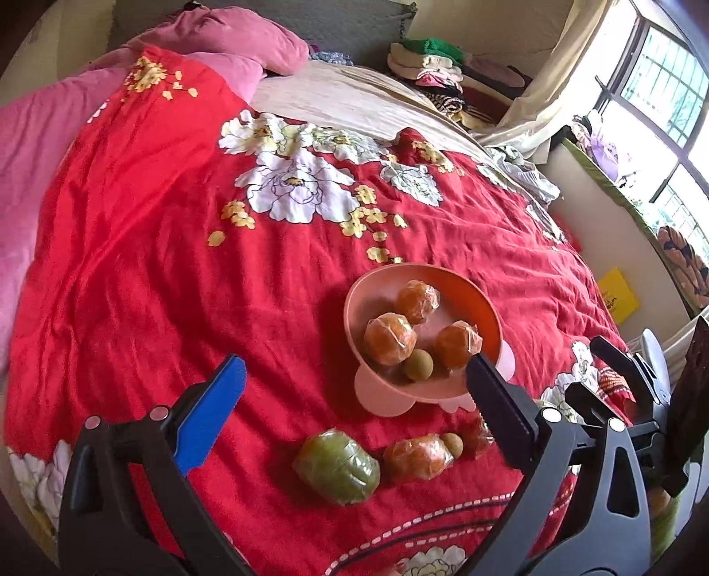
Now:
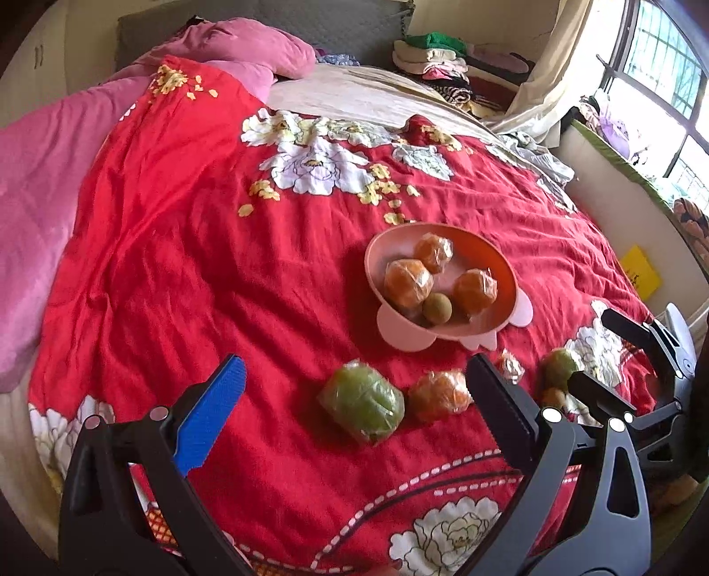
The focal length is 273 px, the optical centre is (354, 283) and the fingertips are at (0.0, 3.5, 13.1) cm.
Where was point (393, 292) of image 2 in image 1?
[373, 349]
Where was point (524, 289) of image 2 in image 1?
[508, 338]
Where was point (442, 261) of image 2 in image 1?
[427, 314]
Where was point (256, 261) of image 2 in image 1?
[225, 305]
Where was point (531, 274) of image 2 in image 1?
[516, 319]
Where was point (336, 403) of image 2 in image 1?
[311, 475]
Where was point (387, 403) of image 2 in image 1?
[363, 476]
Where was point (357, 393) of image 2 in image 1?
[333, 467]
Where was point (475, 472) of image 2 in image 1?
[445, 524]
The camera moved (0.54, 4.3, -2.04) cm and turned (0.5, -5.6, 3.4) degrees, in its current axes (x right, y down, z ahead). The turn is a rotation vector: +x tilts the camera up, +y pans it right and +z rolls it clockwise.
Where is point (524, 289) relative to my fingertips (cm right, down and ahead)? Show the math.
In image 1: (508, 338)
Lens distortion: too large to triangulate
Depth ≈ 25.9 cm
Right of the camera ≈ 18.7 cm
Down from the camera ≈ 0.6 cm
From the fingertips = (right, down, depth) - fingertips = (18.7, 0.6, 25.9) - (0.0, 3.5, 13.1) = (18.7, -2.9, 12.8) cm
Between the fingers? no
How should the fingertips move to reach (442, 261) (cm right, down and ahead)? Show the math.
In image 1: (427, 314)
Lens distortion: small
Corrected for the turn = (427, 314) rotated by (-0.5, 5.6, -3.4) degrees = (458, 312)
Disparity in y = 312 - 261 = 51 px
Pixels from centre = 312 - 283 = 29 px
Depth = (focal length × move down - pixels from centre × move ahead) / disparity = (273 × 4.3 - 29 × (-2.04)) / 51 = (1173.9 - (-59.16)) / 51 = 1233.06 / 51 = 24.2 cm
Right of the camera ≈ 8.1 cm
Down from the camera ≈ -2.0 cm
From the fingertips = (right, down, depth) - fingertips = (8.1, -2.0, 24.2) - (0.0, 3.5, 13.1) = (8.1, -5.5, 11.1) cm
Between the fingers? no
